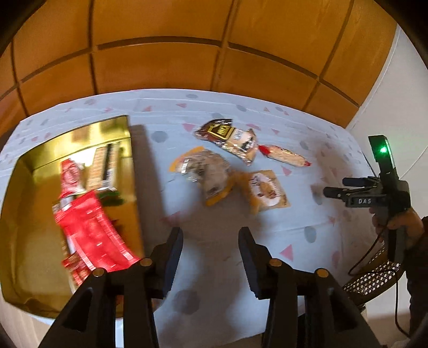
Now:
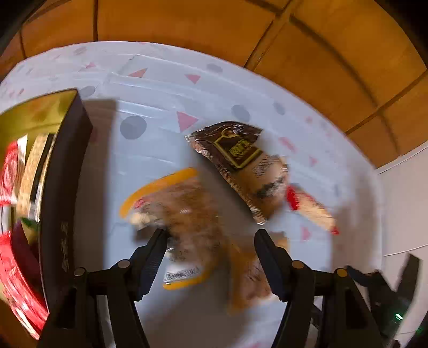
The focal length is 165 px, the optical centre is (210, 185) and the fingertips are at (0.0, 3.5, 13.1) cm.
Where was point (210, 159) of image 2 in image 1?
[208, 140]
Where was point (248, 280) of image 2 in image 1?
[254, 186]
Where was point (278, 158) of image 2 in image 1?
[247, 130]
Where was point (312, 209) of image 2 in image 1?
[281, 152]
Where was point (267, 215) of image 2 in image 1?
[251, 159]
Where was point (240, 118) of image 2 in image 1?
[218, 117]
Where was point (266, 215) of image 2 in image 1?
[250, 159]
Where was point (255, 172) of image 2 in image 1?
[234, 138]
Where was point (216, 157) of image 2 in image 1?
[211, 137]
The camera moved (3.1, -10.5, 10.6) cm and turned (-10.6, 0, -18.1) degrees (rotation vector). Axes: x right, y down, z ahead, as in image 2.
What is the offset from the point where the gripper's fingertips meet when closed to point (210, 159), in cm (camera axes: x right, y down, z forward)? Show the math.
Match in image 1: (208, 140)
Lens distortion: small
With the camera's turn undone = (208, 140) rotated by (10.6, 0, 18.1) degrees = (228, 107)
Shift in y = 107 - 159 = -52 px
Pixels from centre = 107 - 185 = -78 px
Depth = (focal length * move down - pixels from centre * move ahead) / shift = (165 * (-10.5) - (-78) * 10.6) / (-52) = (-1732.5 - (-826.8)) / (-52) = -905.7 / (-52) = 17.4 cm
Right of the camera = (x - centre x) * depth / focal length = (210 - 210) * 17.4 / 165 = 0.0 cm
Down from the camera = (y - centre y) * depth / focal length = (159 - 185) * 17.4 / 165 = -2.7 cm
From the fingertips = (right, down, depth) - fingertips = (0.0, -2.7, 17.4) - (0.0, 3.5, 13.1) = (0.0, -6.2, 4.3) cm
Is that point where the fingertips would close? no
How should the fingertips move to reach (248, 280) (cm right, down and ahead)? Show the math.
Match in image 1: (254, 186)
Lens distortion: too large to triangulate
Estimated depth: about 12.5 cm
Right of the camera: about 3.3 cm
Down from the camera: about 8.3 cm
From the fingertips = (right, down, depth) - fingertips = (3.3, 8.3, 12.5) - (0.0, 3.5, 13.1) = (3.3, 4.8, -0.6) cm
Is that point where the fingertips would close? no
